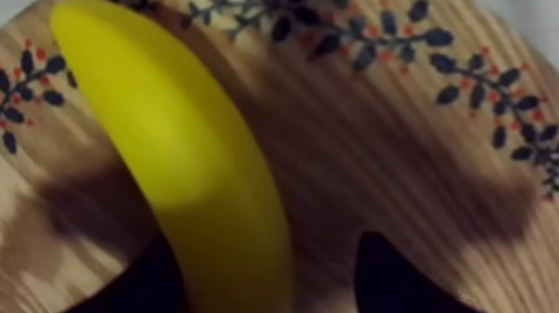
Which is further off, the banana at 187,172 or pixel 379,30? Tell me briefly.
Pixel 379,30, by depth.
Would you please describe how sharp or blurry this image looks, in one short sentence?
The image looks rather soft and blurry.
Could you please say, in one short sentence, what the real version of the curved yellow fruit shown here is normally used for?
It is normally eaten as a food.
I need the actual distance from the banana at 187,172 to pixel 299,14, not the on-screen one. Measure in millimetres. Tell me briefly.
Close to 53 mm.
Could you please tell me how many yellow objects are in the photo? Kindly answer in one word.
One
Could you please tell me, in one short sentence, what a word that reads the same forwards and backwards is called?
Such a word is called a palindrome.
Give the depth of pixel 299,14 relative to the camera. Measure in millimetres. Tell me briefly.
The camera is 116 mm from pixel 299,14.
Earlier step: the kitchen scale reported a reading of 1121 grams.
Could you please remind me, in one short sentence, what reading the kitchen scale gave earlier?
The kitchen scale gave a reading of 1121 grams.
